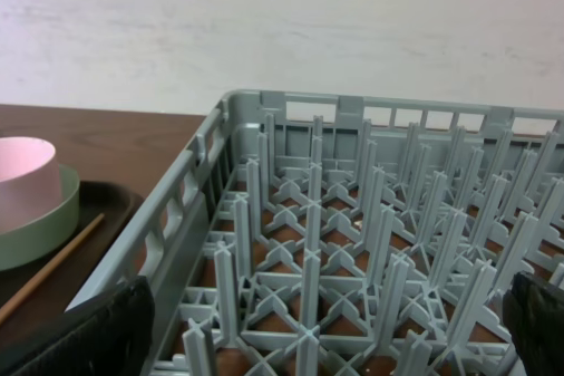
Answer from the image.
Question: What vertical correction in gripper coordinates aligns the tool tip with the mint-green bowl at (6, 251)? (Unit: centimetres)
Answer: down: 10.0 cm

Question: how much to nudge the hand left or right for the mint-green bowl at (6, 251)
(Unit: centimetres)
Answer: left: 24.8 cm

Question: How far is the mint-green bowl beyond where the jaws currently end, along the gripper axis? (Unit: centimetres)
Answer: ~15.5 cm

